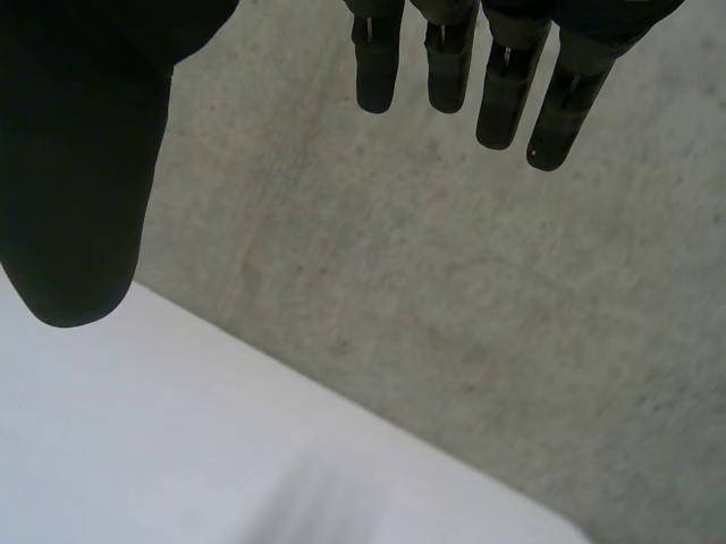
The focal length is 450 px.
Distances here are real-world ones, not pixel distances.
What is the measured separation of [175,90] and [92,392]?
1.582ft

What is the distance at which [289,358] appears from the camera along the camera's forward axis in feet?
2.349

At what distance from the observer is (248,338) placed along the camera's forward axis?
727 millimetres

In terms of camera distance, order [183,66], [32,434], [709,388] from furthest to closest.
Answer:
[183,66], [709,388], [32,434]

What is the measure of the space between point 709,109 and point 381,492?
625 millimetres

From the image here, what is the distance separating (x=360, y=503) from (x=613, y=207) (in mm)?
492

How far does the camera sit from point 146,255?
75.0 centimetres

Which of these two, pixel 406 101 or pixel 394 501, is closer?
pixel 394 501

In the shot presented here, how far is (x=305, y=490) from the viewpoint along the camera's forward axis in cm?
46.4

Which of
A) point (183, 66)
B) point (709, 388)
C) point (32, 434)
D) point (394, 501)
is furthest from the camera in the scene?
point (183, 66)

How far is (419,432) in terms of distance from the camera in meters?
0.685

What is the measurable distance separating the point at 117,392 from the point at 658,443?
699 mm

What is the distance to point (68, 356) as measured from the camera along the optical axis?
0.496 m

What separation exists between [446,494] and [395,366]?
0.619 feet

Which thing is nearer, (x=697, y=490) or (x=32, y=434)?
(x=32, y=434)

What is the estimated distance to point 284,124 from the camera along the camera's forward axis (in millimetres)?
677

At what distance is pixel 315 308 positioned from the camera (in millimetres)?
698

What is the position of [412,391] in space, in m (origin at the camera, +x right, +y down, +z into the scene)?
(0.081, 0.188, 0.681)

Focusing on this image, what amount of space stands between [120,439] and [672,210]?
27.51 inches

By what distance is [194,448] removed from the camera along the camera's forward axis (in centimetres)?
44.7

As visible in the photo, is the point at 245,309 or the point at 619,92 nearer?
the point at 619,92

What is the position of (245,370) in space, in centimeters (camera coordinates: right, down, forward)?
(-16.3, 14.6, 64.2)

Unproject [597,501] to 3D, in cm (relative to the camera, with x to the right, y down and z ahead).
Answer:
(34.5, 33.8, 64.1)
